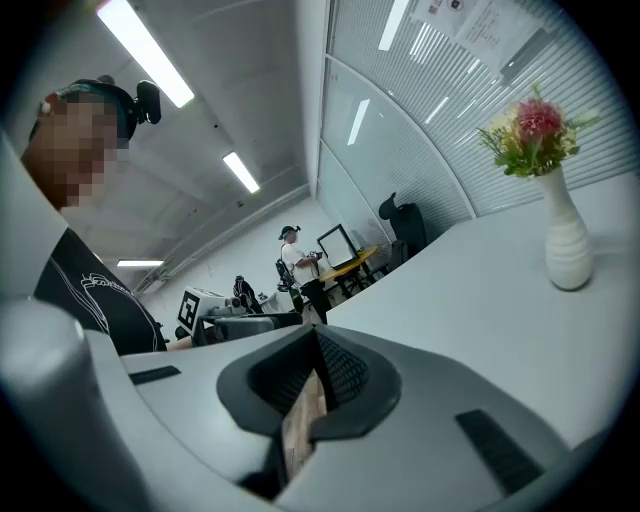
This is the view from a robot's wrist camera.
Which of the point at x=244, y=158 and the point at x=295, y=204 is at the front, depth-wise? Tell me briefly. The nearer one is the point at x=244, y=158.
Work out how far the point at x=252, y=130 is from the camera's viewpoint. Tell me briefly. 2.36 m or so.
The point at x=237, y=140 or the point at x=319, y=241: which one is nearer the camera? Tell me briefly. The closer one is the point at x=319, y=241.
Is the point at x=272, y=168 out past 2 m from the camera? yes
